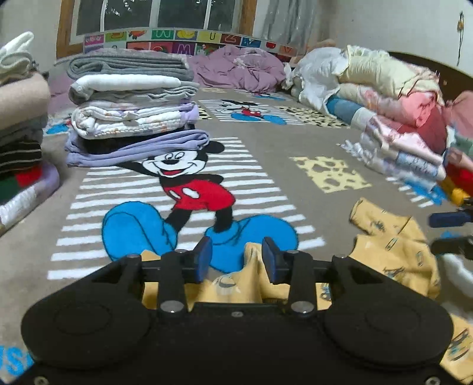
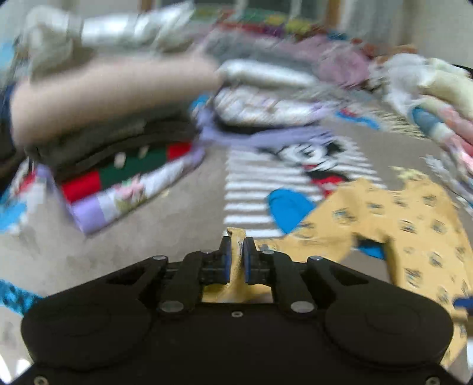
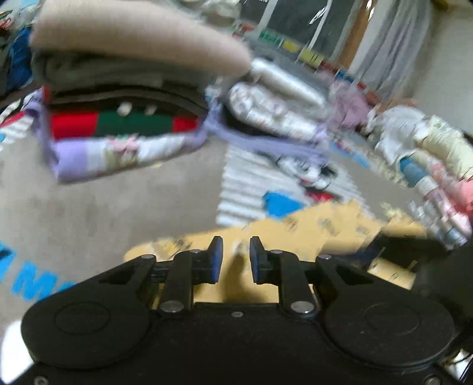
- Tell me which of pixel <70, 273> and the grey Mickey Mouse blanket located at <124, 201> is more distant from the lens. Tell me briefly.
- The grey Mickey Mouse blanket located at <124, 201>, by depth.
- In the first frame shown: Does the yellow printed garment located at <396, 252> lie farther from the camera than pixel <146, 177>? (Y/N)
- N.
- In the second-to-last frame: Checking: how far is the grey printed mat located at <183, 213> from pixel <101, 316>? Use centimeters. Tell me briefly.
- approx 21.8 centimetres
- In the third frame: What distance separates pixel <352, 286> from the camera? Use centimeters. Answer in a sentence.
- It's roughly 6.3 centimetres from the lens.
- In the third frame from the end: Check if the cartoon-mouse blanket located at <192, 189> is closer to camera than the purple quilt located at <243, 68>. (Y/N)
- Y.
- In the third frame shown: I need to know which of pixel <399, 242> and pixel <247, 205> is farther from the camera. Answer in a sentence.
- The farther one is pixel <247, 205>.
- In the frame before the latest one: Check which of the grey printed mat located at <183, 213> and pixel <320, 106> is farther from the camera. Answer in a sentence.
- Pixel <320, 106> sits farther back.
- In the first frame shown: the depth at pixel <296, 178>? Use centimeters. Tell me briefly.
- Around 36.6 centimetres.
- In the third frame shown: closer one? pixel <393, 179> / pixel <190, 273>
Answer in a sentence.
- Pixel <190, 273> sits closer.
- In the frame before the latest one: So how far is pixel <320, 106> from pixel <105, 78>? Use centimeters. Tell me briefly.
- About 42.9 centimetres apart.
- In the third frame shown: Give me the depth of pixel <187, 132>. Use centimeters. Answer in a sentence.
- It's 28.4 centimetres away.
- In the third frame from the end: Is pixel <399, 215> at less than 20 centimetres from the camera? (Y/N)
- N.
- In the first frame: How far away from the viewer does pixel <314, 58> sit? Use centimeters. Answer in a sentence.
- I'd estimate 109.5 centimetres.
